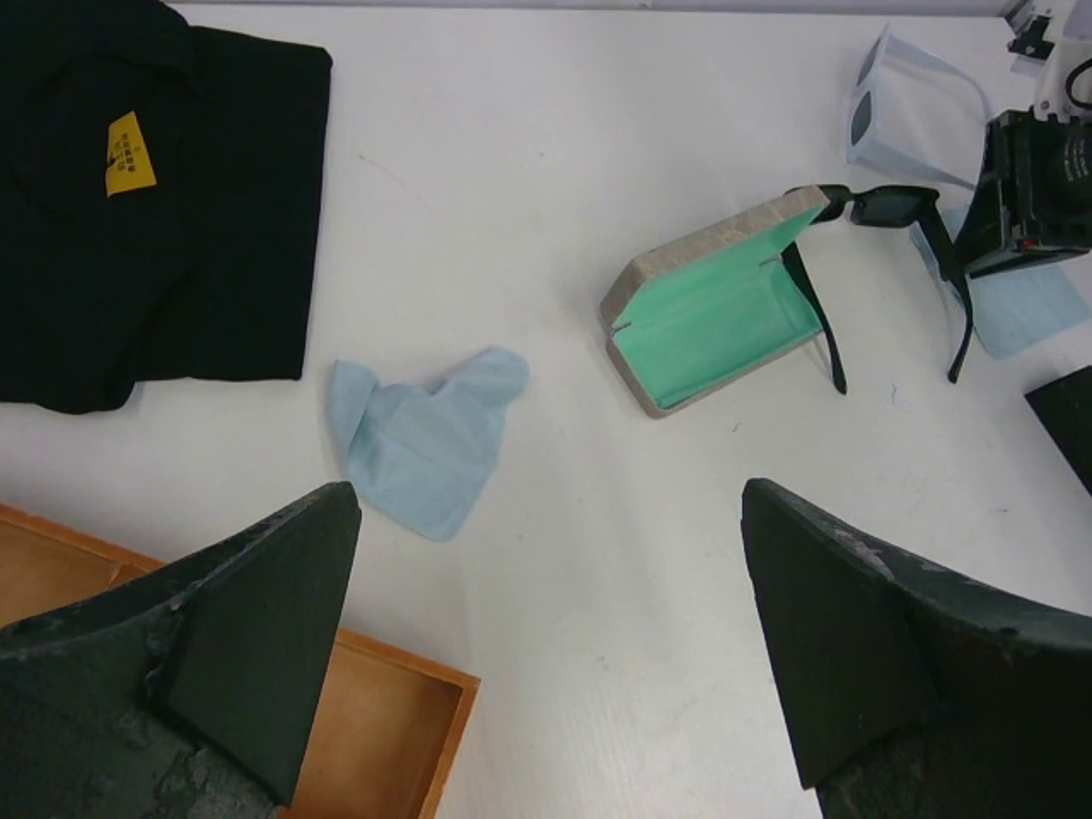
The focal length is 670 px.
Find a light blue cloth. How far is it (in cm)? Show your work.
Pixel: (418, 451)
Edges: (330, 391), (497, 455)
Span in the image = sqrt((497 - 330)**2 + (455 - 391)**2) = 179 px
True span ~ 10.4 cm
Depth = focal length * true span / span in the image = 670 * 10.4 / 179 = 38.9 cm
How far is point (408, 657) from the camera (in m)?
0.307
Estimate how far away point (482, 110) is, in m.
0.502
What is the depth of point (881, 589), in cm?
8.5
